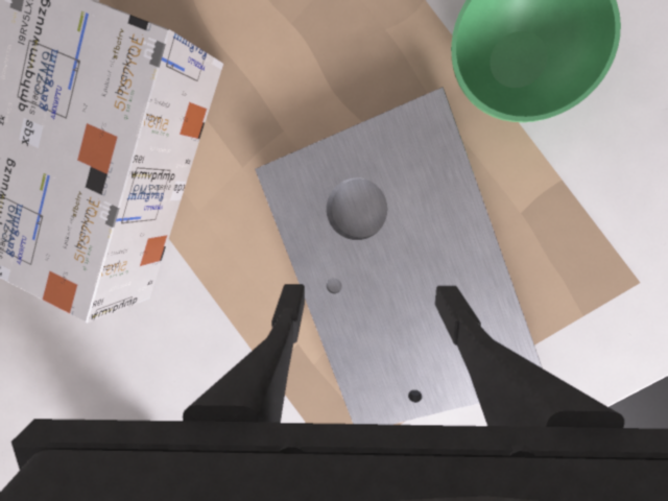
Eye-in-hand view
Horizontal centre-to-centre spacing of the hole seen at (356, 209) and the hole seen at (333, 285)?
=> ~5.8cm
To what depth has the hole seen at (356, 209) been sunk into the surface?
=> ~1.8cm
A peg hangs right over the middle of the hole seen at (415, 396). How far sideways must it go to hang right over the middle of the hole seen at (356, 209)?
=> ~14.2cm
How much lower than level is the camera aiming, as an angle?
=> ~75°
